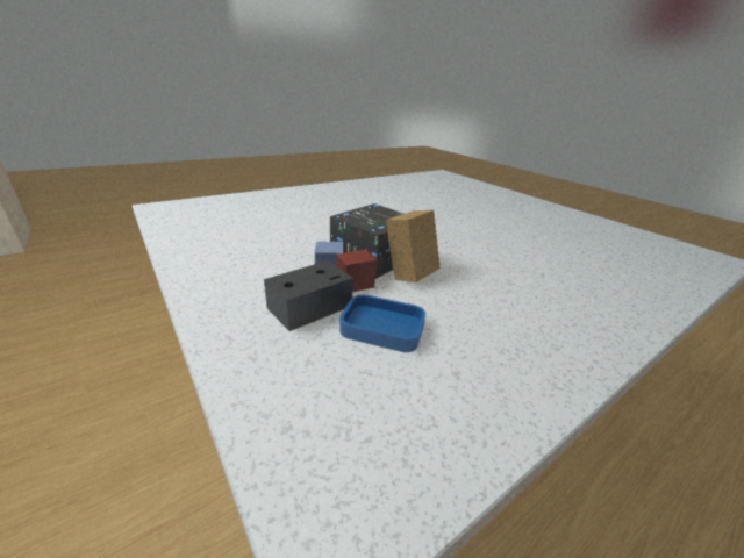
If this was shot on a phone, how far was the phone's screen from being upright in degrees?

approx. 29 degrees

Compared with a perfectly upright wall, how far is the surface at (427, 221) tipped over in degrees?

approx. 17 degrees

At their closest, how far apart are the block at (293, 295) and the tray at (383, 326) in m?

approx. 0.006 meters

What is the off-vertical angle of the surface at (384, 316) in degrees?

approx. 89 degrees

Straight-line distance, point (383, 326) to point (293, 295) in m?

approx. 0.120 meters

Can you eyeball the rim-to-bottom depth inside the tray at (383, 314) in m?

approx. 0.016 meters

